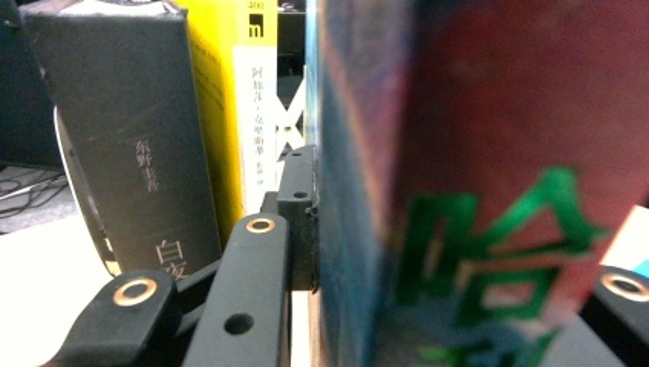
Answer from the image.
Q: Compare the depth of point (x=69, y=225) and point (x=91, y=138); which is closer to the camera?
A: Point (x=91, y=138)
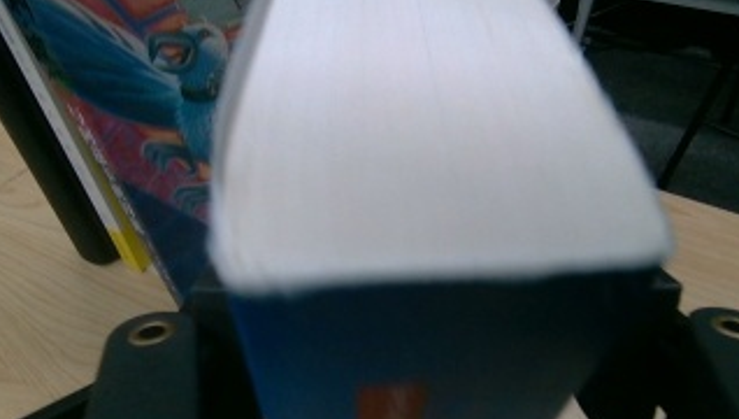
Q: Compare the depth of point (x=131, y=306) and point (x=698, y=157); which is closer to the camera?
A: Point (x=131, y=306)
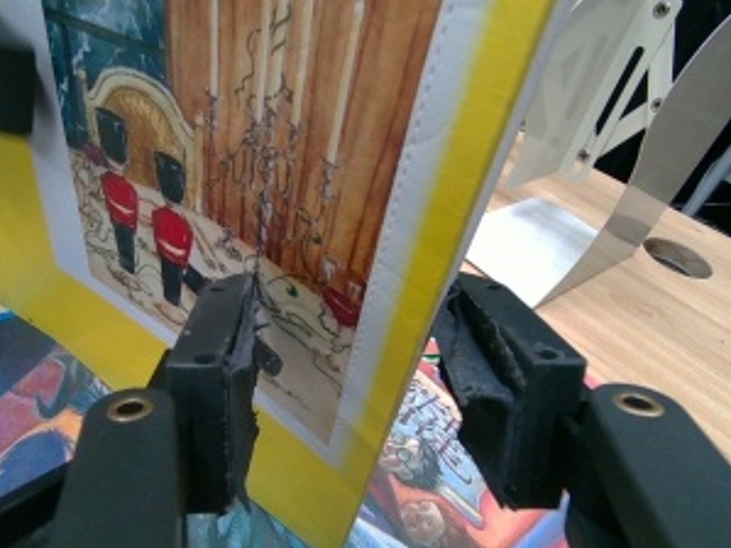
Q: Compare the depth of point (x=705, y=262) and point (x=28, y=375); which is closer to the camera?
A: Point (x=28, y=375)
